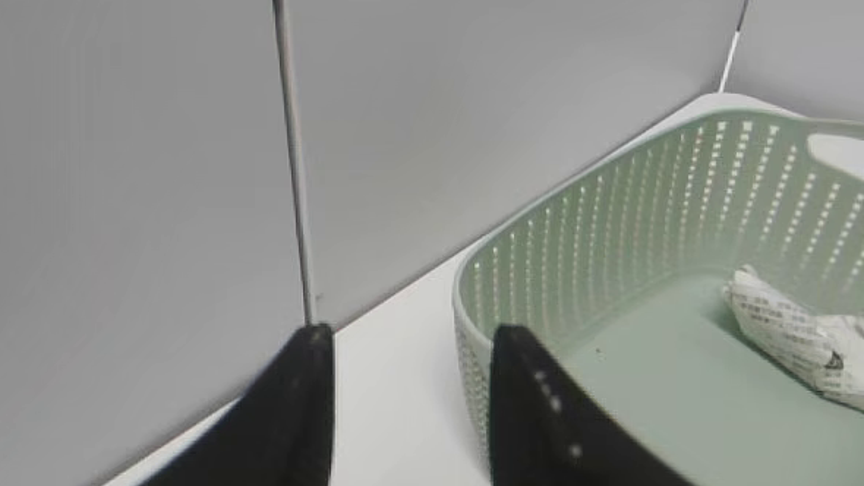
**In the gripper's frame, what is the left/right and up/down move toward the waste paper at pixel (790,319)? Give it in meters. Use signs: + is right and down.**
[+0.214, +0.139]

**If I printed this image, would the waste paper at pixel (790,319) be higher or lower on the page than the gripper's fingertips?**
higher

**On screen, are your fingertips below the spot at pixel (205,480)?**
no

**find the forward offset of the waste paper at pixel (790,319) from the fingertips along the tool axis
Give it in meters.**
0.251

